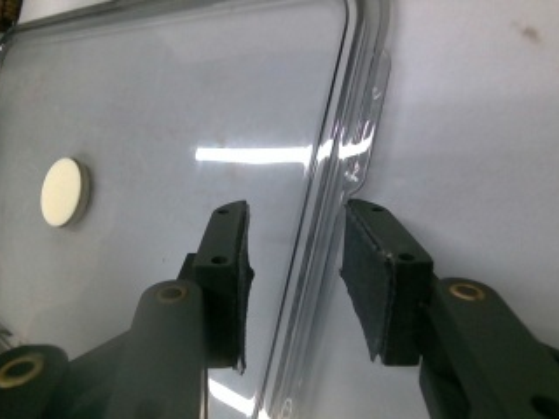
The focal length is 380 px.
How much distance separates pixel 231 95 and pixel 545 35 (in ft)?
0.30

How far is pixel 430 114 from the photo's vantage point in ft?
0.34

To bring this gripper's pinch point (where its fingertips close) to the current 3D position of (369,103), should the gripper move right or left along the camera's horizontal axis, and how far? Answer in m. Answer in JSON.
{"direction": "right", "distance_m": 0.022}

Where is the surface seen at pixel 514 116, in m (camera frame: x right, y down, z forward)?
(0.057, -0.023, 0.093)

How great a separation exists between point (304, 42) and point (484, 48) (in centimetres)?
5.5

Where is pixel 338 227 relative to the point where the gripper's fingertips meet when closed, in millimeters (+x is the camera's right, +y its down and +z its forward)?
(11, -2, -13)

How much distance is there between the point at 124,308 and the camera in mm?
155

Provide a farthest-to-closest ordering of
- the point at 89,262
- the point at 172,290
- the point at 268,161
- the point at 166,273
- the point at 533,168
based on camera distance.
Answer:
the point at 89,262
the point at 166,273
the point at 268,161
the point at 533,168
the point at 172,290

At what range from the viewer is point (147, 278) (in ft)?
0.48

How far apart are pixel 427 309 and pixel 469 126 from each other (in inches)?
2.16

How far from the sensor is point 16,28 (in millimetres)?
260

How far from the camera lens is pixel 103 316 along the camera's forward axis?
0.532 feet

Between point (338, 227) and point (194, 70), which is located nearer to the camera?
point (338, 227)

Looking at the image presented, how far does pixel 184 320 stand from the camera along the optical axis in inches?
2.36

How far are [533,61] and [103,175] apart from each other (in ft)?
0.55

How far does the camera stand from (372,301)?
0.245ft

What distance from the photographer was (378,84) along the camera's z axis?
4.43 inches

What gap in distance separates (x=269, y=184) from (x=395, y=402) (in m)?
0.07

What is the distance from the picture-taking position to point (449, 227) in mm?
98

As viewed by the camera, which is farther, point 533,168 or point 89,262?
point 89,262

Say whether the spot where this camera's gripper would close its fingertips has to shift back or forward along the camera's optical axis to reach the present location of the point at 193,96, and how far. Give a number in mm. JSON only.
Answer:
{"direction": "forward", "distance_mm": 35}

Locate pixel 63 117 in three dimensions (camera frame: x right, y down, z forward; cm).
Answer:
(-12.1, -5.2, 20.7)

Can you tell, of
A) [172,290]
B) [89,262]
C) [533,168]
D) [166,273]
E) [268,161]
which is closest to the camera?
[172,290]

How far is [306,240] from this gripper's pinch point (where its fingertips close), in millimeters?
7

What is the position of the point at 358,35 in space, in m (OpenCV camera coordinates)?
(0.024, -0.054, 0.118)

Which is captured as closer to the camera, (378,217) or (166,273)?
(378,217)

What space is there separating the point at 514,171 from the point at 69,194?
18.2 cm
